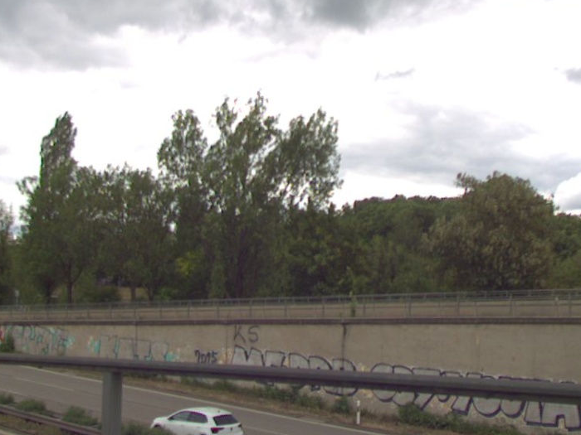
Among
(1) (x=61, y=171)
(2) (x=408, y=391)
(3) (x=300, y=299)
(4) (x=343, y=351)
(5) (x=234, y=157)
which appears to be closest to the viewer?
(2) (x=408, y=391)

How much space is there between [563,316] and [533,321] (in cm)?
680

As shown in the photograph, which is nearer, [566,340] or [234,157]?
[566,340]

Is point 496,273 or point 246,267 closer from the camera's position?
point 496,273

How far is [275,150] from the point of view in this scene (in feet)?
206

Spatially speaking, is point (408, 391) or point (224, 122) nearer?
point (408, 391)

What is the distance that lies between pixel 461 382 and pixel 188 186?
3184 cm

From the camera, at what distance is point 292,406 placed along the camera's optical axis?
138 feet

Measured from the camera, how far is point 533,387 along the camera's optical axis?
34.6 meters

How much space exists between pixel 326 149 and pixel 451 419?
1280 inches

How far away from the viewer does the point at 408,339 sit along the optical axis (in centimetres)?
3850

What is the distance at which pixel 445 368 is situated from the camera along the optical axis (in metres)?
37.1

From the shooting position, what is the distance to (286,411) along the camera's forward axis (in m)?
41.1

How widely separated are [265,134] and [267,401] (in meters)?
24.3

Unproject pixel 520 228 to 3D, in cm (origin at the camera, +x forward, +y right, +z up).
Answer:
(4899, 1333, -64)

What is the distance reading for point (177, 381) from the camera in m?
48.2

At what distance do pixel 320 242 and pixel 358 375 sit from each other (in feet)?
51.9

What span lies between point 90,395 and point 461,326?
20338mm

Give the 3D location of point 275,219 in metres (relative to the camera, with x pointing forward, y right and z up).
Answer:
(63.91, -1.19, -0.19)

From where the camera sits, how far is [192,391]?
4603 cm

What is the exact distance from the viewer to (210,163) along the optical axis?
74.2 metres

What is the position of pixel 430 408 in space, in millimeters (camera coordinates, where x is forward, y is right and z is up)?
(37396, 6329, -8433)

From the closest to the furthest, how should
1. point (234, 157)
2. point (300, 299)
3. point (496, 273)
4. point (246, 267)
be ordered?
point (496, 273), point (300, 299), point (234, 157), point (246, 267)
